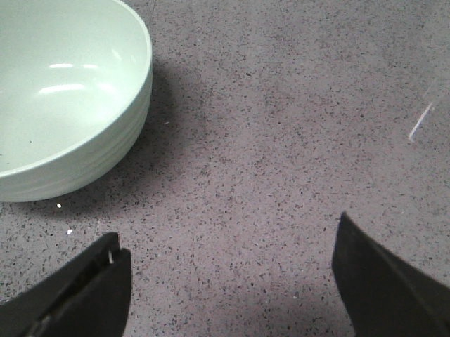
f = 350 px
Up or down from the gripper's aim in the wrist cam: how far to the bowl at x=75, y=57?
up by 0.045 m
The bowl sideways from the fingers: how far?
left by 0.148 m
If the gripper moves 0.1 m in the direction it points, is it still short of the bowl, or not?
yes
